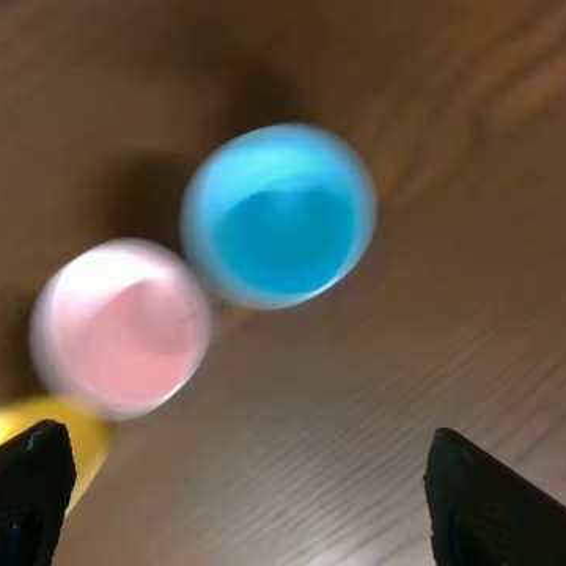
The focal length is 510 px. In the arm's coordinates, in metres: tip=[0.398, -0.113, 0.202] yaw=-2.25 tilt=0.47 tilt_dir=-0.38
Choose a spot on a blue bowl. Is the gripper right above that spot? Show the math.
Blue bowl: at (280, 202)
Spot straight below the gripper: (296, 346)
Offset right in the image: about -0.004 m
Offset up in the image: about 0.073 m
Image right, in the arm's axes = (cos(yaw), sin(yaw)) = (cos(-2.25), sin(-2.25)) = (-0.628, -0.778)
Image up, in the arm's axes = (-sin(yaw), cos(yaw)) = (0.778, -0.628)
Move = offset right * image right + offset up * image up = -0.004 * (-0.628, -0.778) + 0.073 * (0.778, -0.628) = (0.059, -0.043) m
New position = tip + move = (0.398, -0.113) + (0.059, -0.043) = (0.457, -0.156) m
Distance to move = sqrt(0.059^2 + (-0.043)^2) = 0.073 m
Lined up (within 0.02 m)? 0.073 >= 0.02, so no
